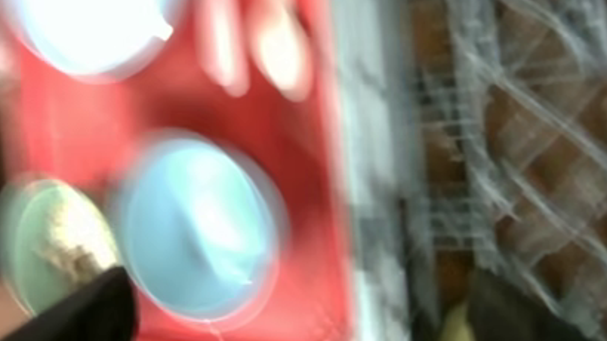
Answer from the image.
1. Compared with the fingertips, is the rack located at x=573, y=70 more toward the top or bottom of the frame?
The rack located at x=573, y=70 is closer to the top edge than the fingertips.
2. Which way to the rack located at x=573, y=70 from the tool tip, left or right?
With the gripper as reference, the rack located at x=573, y=70 sits to the right.
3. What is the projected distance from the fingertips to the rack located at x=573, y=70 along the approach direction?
The rack located at x=573, y=70 lies ahead of the gripper tips, along the gripper axis, by 16.4 centimetres.
